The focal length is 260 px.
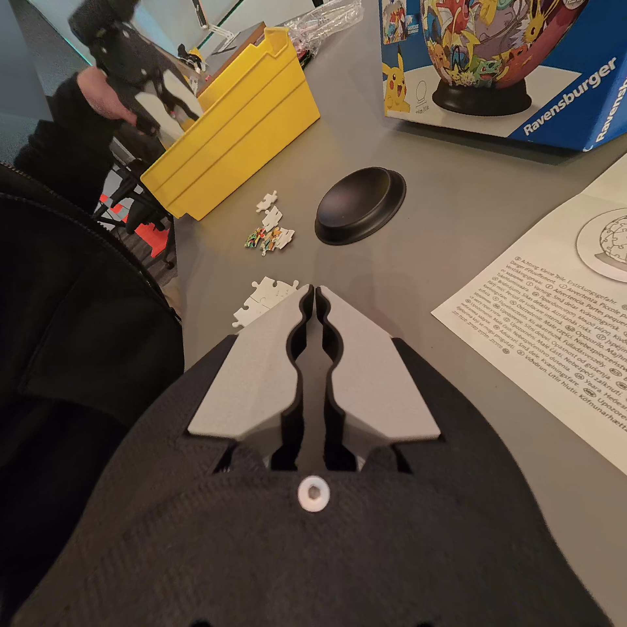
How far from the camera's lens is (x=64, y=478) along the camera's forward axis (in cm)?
19.0

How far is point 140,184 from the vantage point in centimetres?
173.0

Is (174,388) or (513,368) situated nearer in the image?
(174,388)

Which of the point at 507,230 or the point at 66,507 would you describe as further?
the point at 66,507

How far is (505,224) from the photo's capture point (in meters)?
0.162

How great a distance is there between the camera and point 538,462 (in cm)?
10.6

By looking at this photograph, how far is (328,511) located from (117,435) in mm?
250

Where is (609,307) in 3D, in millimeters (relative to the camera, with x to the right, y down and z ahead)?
(131, -3, 117)

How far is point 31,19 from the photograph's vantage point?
2.628 m

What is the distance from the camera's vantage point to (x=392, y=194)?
219 millimetres

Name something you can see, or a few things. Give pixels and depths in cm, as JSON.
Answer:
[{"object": "pale teal-white wall", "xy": [156, 20], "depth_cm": 333.4}]

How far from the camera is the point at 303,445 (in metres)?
0.162

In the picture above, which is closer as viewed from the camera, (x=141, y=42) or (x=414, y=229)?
(x=414, y=229)

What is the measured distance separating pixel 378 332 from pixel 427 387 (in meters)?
0.027

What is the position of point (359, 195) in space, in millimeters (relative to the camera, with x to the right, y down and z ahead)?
(41, -106, 236)

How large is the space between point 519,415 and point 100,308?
310mm

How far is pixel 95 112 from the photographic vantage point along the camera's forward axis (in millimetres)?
398

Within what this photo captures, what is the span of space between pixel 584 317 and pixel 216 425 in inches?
6.29
